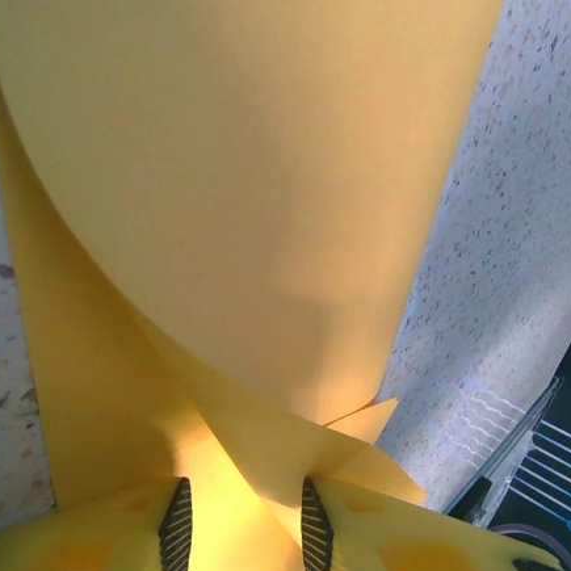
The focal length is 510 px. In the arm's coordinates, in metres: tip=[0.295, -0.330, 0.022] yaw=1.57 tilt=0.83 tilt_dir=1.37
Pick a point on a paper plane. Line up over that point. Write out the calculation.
Paper plane: pixel (239, 197)
Spot straight below the gripper: (208, 470)
Gap right in the image ~ 0.010 m
Gap up in the image ~ 0.052 m
Image right, in the arm's axes = (cos(yaw), sin(yaw)) = (cos(1.57), sin(1.57)) = (0.001, 1.000)
Image up, in the arm's axes = (-sin(yaw), cos(yaw)) = (-1.000, 0.001)
Move = gap right * image right + gap up * image up = 0.010 * (0.001, 1.000) + 0.052 * (-1.000, 0.001) = (-0.052, 0.010) m
Target = tip + move = (0.295, -0.330) + (-0.052, 0.010) = (0.243, -0.320) m
Distance to move = sqrt((-0.052)**2 + 0.010**2) = 0.053 m
Lined up already (within 0.02 m)? 0.053 >= 0.02, so no
